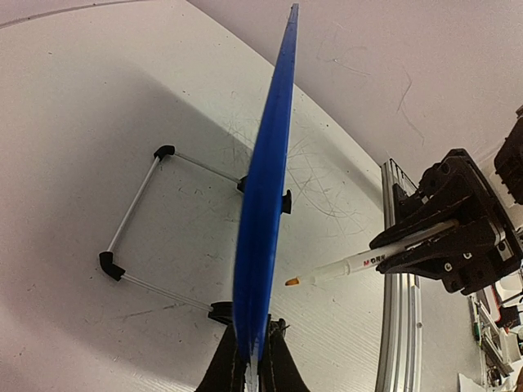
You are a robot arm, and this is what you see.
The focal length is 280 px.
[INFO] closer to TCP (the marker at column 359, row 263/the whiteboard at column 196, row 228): the marker
